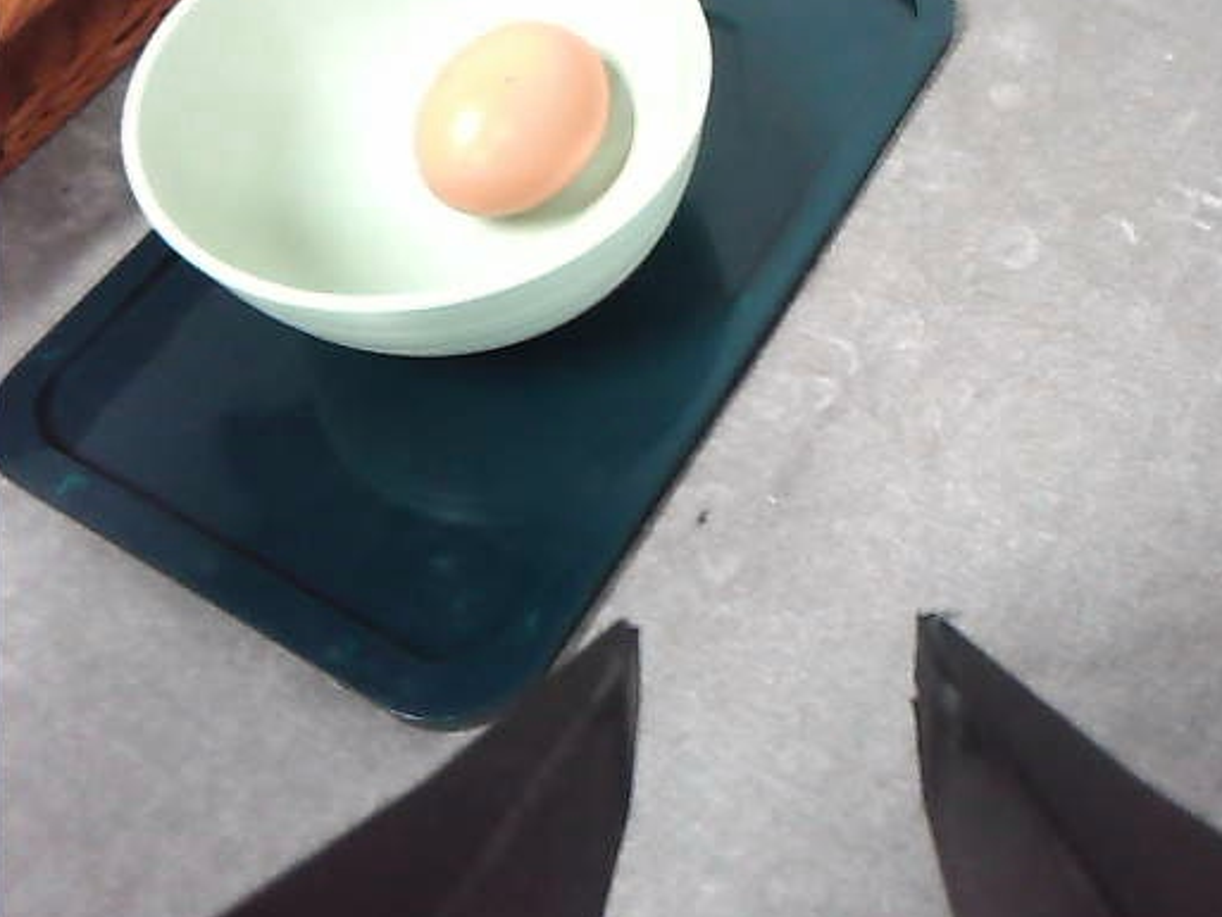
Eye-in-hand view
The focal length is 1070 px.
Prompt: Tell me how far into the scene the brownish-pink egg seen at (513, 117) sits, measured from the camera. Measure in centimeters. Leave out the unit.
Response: 26.6

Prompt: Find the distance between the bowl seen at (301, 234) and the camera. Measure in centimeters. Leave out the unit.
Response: 27.0

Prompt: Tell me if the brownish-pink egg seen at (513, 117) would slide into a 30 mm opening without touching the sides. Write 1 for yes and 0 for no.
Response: 0

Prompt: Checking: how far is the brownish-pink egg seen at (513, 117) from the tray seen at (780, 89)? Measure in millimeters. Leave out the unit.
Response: 89

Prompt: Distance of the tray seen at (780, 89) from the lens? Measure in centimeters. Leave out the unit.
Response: 32.2

